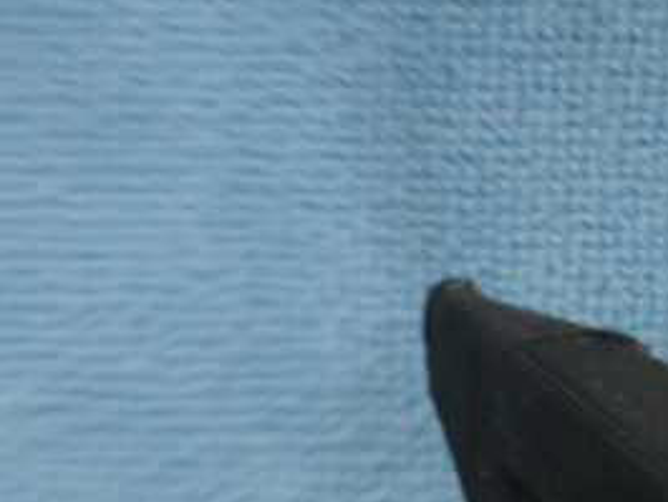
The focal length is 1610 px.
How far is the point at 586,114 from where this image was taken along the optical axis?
188 millimetres

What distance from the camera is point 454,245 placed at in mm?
189

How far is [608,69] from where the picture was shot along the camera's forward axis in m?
0.188

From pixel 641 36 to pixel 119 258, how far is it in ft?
0.213

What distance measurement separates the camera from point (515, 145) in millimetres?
188

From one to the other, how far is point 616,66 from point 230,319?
0.053 meters

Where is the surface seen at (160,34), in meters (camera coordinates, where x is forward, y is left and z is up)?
(0.181, 0.020, 0.025)

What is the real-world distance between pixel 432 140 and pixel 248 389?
3.6cm

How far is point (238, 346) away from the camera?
0.187 metres

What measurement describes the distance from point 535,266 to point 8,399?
0.208ft

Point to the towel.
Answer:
[152, 44]

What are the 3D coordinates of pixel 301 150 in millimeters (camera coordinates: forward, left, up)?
(185, 4, 12)

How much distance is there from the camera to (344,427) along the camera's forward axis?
0.189 m

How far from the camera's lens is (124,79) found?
0.181m

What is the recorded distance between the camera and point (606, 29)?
18.7 cm
